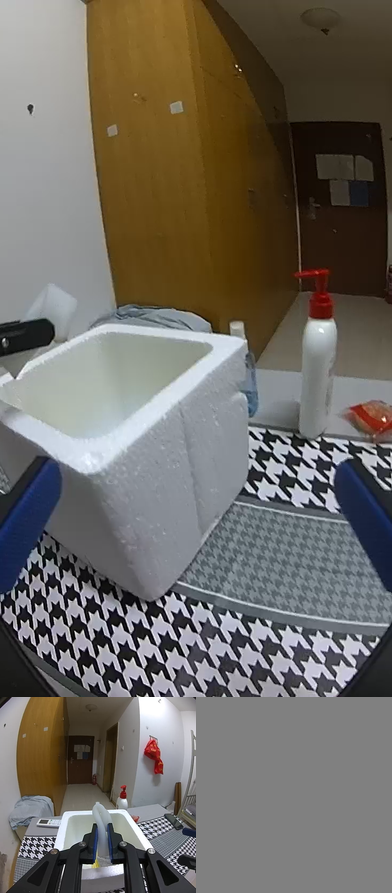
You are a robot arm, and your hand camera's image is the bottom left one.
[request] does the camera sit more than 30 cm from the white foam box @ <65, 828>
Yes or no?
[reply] No
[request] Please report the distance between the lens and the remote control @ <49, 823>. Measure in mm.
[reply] 392 mm
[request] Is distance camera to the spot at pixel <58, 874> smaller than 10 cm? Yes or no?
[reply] Yes
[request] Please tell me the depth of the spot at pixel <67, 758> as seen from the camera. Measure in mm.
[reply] 3371 mm
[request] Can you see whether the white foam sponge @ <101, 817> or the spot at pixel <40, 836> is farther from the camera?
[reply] The spot at pixel <40, 836>
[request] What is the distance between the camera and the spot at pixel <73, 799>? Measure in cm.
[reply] 247.3 cm
